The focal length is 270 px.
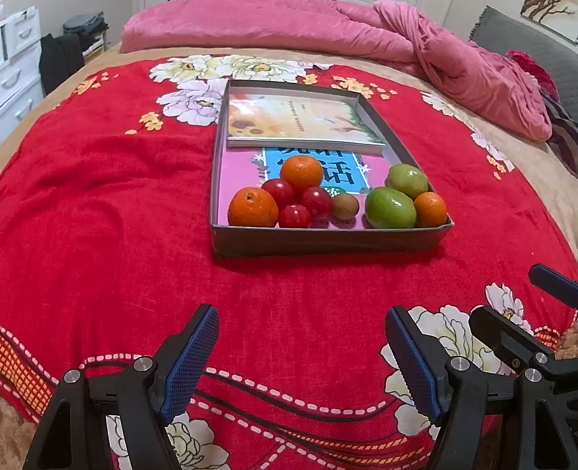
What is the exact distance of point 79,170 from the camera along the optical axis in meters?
0.24

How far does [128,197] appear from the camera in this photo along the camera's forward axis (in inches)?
9.42

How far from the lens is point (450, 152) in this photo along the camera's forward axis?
374 millimetres

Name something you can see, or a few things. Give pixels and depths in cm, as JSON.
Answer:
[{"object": "small brown kiwi", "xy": [345, 206], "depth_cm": 24.0}, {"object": "pink quilt", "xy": [354, 29], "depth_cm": 63.3}, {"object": "grey cardboard tray", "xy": [327, 239], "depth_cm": 21.2}]

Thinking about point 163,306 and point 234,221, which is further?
point 234,221

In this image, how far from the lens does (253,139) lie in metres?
0.29

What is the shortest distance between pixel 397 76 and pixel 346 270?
673mm

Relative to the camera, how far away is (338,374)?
17.1 centimetres

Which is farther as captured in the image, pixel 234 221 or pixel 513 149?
pixel 513 149

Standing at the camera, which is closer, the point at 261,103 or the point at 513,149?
the point at 261,103

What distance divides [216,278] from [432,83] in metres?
0.83

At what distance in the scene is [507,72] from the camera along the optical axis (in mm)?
607

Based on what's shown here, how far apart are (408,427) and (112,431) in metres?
0.21

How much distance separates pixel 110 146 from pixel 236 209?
0.685ft

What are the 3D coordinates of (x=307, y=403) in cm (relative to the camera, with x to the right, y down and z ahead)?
(1.1, 11.3, 15.7)

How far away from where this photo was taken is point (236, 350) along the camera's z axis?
17.0 centimetres

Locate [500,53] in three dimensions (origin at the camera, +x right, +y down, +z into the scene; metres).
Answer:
(1.471, -1.305, 1.145)

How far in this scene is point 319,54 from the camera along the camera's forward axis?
646 mm
